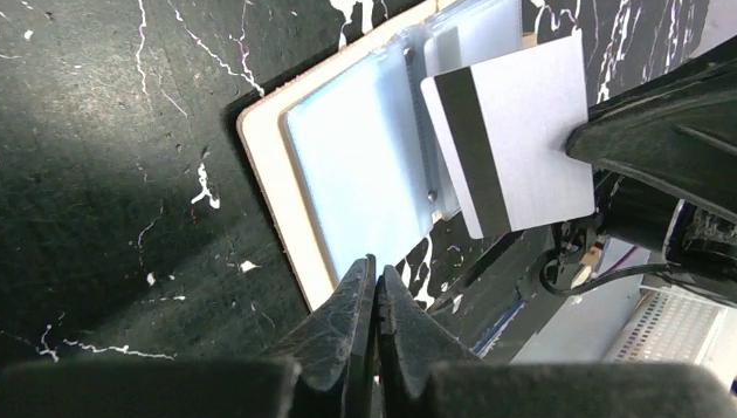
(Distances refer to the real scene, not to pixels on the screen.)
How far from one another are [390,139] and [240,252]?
7.2cm

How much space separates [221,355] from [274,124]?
8.5 cm

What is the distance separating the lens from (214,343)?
17.9 centimetres

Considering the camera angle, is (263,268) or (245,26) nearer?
(245,26)

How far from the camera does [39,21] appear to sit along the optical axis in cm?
11.4

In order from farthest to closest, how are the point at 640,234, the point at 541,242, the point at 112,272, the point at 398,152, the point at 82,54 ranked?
the point at 640,234 → the point at 541,242 → the point at 398,152 → the point at 112,272 → the point at 82,54

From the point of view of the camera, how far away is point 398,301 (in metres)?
0.110

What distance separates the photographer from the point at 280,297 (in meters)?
0.195

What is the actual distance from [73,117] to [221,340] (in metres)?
0.091

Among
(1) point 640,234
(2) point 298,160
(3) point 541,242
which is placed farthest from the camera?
(1) point 640,234

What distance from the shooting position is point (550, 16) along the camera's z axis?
28.4cm

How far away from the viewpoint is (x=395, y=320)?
0.321 ft

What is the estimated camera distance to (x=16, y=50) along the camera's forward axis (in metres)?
0.112

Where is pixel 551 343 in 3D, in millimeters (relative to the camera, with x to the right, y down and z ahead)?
(178, 131, 486)

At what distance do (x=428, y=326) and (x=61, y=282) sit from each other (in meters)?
0.100

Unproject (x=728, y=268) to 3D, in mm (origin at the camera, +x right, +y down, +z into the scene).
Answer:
(269, 45, 367)

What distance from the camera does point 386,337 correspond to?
0.294ft

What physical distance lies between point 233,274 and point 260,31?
80 millimetres

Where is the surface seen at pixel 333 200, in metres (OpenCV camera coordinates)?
(-0.013, -0.003, 0.189)

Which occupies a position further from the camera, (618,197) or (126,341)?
(618,197)

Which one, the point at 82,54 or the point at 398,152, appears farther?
the point at 398,152

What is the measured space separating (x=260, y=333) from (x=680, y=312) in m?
0.723

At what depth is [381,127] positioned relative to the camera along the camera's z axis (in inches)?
7.64
